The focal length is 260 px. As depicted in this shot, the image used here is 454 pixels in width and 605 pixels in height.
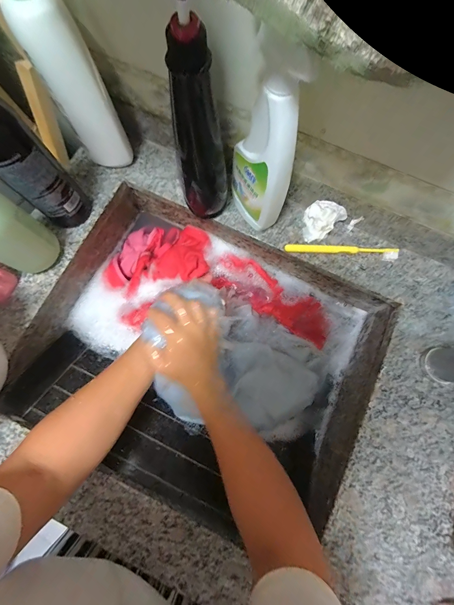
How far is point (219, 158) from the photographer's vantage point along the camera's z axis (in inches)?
13.47

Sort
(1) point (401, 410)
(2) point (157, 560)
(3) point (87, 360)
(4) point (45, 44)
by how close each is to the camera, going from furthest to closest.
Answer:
(3) point (87, 360), (1) point (401, 410), (2) point (157, 560), (4) point (45, 44)

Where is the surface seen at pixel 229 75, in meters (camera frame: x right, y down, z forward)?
(0.002, -0.261, 0.304)

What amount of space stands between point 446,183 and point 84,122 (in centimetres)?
46.9

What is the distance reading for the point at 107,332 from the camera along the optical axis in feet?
1.57

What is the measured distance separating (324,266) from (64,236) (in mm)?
418

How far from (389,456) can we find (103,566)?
0.37 metres

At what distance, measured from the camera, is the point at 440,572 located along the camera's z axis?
0.33 metres

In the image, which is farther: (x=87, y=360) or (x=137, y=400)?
(x=87, y=360)

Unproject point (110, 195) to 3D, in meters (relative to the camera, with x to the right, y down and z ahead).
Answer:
(-0.196, -0.180, 0.445)

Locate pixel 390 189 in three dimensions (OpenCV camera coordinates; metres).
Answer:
(0.212, -0.147, 0.342)

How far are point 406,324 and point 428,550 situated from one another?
0.29 m

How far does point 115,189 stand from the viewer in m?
0.45

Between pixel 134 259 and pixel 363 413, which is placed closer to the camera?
pixel 363 413

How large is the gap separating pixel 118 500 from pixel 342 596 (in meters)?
0.30

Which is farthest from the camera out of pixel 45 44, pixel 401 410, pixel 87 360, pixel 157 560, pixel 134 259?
pixel 134 259

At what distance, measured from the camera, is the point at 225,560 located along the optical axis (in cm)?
33.1

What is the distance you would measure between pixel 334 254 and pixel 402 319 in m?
0.14

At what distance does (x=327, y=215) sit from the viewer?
15.66 inches

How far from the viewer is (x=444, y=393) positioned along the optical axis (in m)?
0.38

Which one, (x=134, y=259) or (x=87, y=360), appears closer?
(x=87, y=360)

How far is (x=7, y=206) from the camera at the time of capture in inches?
12.26

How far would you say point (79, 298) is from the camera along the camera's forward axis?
484 mm
